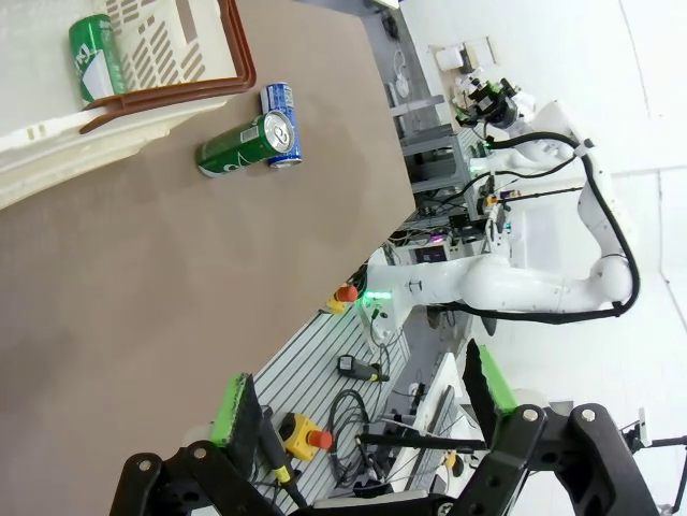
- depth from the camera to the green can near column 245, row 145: 435 mm
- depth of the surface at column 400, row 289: 1028 mm
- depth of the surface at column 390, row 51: 3416 mm
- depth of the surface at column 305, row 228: 679 mm
